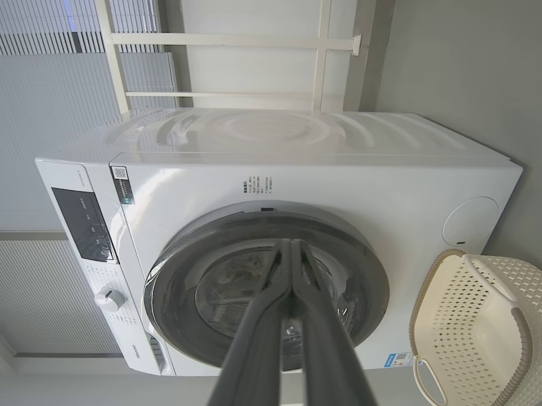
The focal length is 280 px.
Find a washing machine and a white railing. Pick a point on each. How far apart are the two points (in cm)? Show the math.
Washing machine: pixel (184, 185), depth ≈ 41.6 cm
White railing: pixel (319, 43), depth ≈ 94.0 cm
Difference across the image ≈ 58.8 cm
Depth difference = 94.0 - 41.6 = 52.4 cm
Distance = √(difference across the image² + depth difference²) = √(58.8² + 52.4²) = 78.8 cm
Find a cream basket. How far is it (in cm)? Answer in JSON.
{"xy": [502, 329], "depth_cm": 51.1}
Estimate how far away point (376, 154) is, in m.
0.45
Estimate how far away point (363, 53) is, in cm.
93.9
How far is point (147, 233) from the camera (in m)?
0.46
